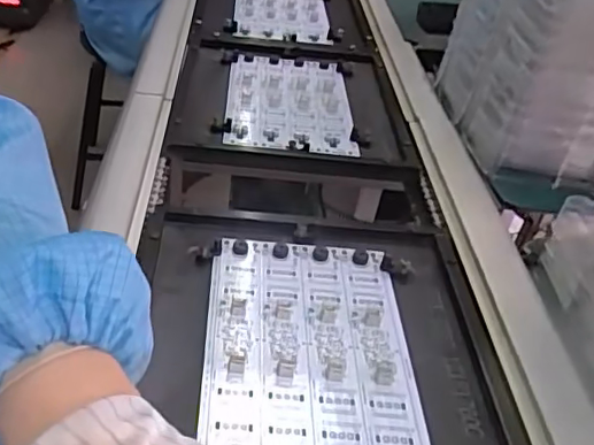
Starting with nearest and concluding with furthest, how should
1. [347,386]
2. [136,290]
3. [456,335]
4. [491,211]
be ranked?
[136,290], [347,386], [456,335], [491,211]

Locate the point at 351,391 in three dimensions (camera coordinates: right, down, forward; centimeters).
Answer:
(3.1, 10.2, 39.7)

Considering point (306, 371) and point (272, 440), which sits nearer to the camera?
point (272, 440)

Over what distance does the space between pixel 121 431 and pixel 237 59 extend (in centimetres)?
60.5

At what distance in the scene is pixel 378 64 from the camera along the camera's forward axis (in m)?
0.801

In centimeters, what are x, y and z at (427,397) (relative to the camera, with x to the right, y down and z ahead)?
(7.9, 10.7, 40.9)

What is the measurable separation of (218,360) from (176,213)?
0.145 metres

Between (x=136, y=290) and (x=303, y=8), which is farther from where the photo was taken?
(x=303, y=8)

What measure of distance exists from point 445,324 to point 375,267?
66mm

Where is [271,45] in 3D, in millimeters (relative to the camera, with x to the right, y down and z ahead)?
(-33, -228, 813)

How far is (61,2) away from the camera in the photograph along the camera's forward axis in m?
2.505

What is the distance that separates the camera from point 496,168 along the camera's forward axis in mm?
604

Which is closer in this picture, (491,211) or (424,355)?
(424,355)

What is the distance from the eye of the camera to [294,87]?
0.731m

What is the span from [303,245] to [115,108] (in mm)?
1563

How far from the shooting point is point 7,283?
231 mm

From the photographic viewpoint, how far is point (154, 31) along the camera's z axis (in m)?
1.340

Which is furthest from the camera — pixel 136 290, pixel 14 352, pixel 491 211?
pixel 491 211

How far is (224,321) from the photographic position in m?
0.426

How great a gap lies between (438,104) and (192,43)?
0.306m

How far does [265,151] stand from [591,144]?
287 millimetres

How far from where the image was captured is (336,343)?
0.426 metres

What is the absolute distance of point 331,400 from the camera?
0.391 m
